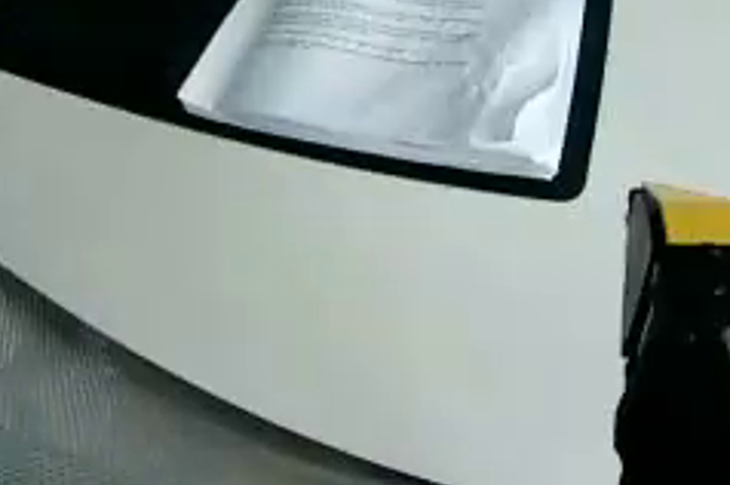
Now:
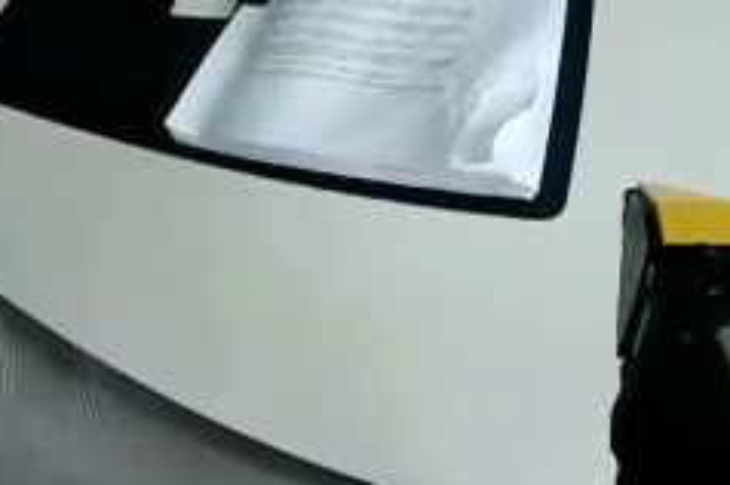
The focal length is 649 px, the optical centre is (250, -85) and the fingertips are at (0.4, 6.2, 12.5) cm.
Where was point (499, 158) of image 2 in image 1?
[520, 137]
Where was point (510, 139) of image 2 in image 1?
[531, 118]
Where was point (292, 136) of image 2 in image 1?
[308, 110]
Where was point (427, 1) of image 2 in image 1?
out of view
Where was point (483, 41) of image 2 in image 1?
[501, 17]
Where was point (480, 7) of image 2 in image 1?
out of view
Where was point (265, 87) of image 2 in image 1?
[280, 59]
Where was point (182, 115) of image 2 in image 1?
[195, 86]
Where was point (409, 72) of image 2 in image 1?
[428, 46]
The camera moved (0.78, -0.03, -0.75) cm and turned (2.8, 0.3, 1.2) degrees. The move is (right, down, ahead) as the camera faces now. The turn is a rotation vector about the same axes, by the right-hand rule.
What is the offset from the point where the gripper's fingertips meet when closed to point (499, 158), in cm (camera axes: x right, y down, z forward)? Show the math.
In image 1: (520, 137)
Lens distortion: too large to triangulate
Depth by eye: about 26.8 cm
Right of the camera: about 11.4 cm
Down from the camera: about 11.1 cm
From the fingertips = (right, down, depth) - fingertips = (11.4, 11.1, 26.8) - (0.4, 6.2, 12.5) = (11.0, 4.9, 14.3) cm
Between the fingers? no
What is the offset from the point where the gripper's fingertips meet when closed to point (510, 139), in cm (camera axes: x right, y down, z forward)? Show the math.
In image 1: (531, 118)
Lens distortion: too large to triangulate
Depth by eye: about 27.4 cm
Right of the camera: about 12.2 cm
Down from the camera: about 10.5 cm
From the fingertips = (right, down, depth) - fingertips = (12.2, 10.5, 27.4) - (0.4, 6.2, 12.5) = (11.8, 4.3, 14.9) cm
Between the fingers? no
